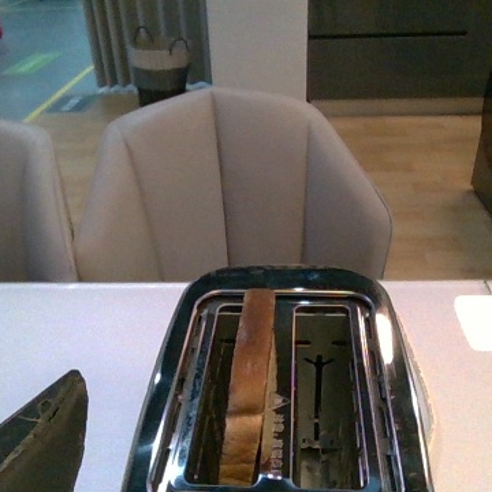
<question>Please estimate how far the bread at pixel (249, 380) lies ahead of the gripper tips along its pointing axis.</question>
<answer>132 millimeters</answer>
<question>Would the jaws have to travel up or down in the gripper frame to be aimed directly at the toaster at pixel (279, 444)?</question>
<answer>down</answer>
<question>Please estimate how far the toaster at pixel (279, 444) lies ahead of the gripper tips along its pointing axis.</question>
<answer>117 millimeters</answer>
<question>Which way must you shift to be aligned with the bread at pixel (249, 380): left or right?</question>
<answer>left</answer>
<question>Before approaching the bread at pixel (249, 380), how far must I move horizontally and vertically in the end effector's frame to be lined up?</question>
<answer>16 millimeters left, then 114 millimeters down</answer>
